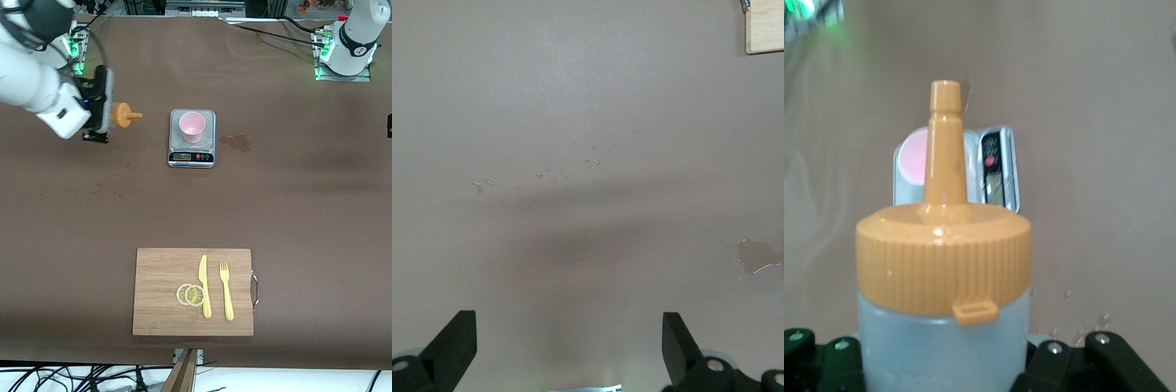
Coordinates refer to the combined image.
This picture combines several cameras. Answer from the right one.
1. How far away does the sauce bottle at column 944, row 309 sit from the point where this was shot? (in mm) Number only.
77
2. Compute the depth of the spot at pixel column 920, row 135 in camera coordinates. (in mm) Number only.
434
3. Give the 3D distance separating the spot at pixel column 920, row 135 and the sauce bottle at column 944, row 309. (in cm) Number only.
38.0
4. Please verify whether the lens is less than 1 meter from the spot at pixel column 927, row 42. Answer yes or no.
Yes
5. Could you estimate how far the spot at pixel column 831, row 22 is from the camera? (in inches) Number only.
28.1
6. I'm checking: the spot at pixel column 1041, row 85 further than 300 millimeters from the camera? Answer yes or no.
Yes
